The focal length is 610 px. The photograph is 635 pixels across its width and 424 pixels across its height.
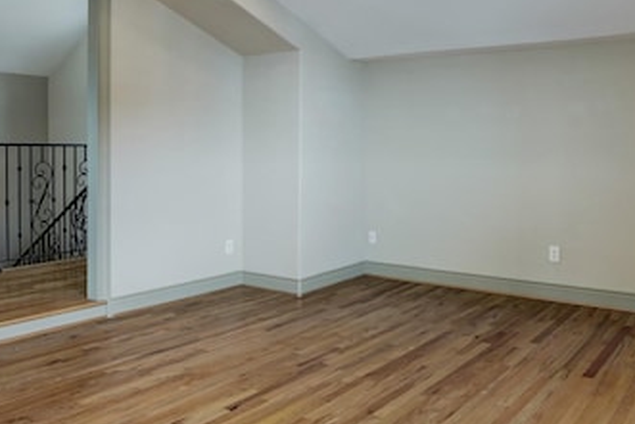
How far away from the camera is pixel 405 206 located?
19.7ft

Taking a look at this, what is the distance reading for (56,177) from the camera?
9.34 metres

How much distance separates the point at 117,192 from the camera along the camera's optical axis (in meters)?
4.63

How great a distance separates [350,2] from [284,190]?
1714mm

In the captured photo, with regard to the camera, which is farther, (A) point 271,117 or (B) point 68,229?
(B) point 68,229

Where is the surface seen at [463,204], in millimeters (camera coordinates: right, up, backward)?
(1340, 83, -5650)

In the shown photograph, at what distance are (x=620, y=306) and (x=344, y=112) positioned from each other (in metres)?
2.88

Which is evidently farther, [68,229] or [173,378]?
[68,229]

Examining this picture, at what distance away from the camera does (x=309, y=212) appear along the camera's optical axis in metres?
5.47

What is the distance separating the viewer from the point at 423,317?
476cm

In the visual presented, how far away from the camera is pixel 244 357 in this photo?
3.81 metres

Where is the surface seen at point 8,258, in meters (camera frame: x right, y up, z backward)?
(-4.77, -0.69, -9.39)

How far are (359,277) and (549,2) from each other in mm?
3141

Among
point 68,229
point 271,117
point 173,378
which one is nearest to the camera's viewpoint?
point 173,378

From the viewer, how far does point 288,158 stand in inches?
211

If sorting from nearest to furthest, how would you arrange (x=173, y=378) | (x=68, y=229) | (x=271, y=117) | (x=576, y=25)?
(x=173, y=378) → (x=576, y=25) → (x=271, y=117) → (x=68, y=229)

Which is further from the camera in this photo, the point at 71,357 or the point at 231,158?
the point at 231,158

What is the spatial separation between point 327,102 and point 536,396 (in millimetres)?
3206

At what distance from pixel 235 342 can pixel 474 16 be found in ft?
9.72

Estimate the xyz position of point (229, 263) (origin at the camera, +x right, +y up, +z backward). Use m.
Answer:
(-0.82, -0.46, -5.65)

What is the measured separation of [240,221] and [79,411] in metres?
2.85

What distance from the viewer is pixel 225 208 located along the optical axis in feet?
18.3

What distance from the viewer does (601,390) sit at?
3.37m
